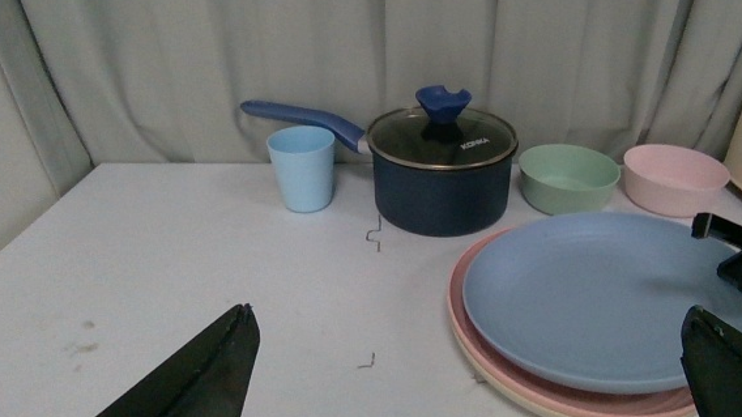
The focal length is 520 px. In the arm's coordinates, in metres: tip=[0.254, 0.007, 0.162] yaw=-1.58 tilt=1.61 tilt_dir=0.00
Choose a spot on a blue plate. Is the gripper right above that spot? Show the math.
Blue plate: at (581, 297)
Where the gripper would land: below the picture
Offset right in the picture ≈ 0.143 m
Offset up in the picture ≈ 0.281 m
Picture right, in the arm's axes = (cos(yaw), sin(yaw)) = (cos(-1.58), sin(-1.58)) = (-0.009, -1.000)
Picture up, in the arm's axes = (-sin(yaw), cos(yaw)) = (1.000, -0.009)
Move = offset right × picture right + offset up × picture up = 0.143 × (-0.009, -1.000) + 0.281 × (1.000, -0.009) = (0.280, -0.146) m
New position = tip + move = (0.254, 0.007) + (0.280, -0.146) = (0.534, -0.139) m
Length of the move = √(0.280² + (-0.146)²) = 0.316 m
Lined up (within 0.02 m)? 0.316 ≥ 0.02, so no
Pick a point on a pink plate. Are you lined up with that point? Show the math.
Pink plate: at (587, 411)
Where the gripper would land: below the picture
Offset right in the picture ≈ 0.115 m
Offset up in the picture ≈ 0.165 m
Picture right, in the arm's axes = (cos(yaw), sin(yaw)) = (cos(-1.58), sin(-1.58)) = (-0.009, -1.000)
Picture up, in the arm's axes = (-sin(yaw), cos(yaw)) = (1.000, -0.009)
Move = offset right × picture right + offset up × picture up = 0.115 × (-0.009, -1.000) + 0.165 × (1.000, -0.009) = (0.164, -0.116) m
New position = tip + move = (0.254, 0.007) + (0.164, -0.116) = (0.418, -0.109) m
Length of the move = √(0.164² + (-0.116)²) = 0.201 m
Lined up (within 0.02 m)? 0.201 ≥ 0.02, so no
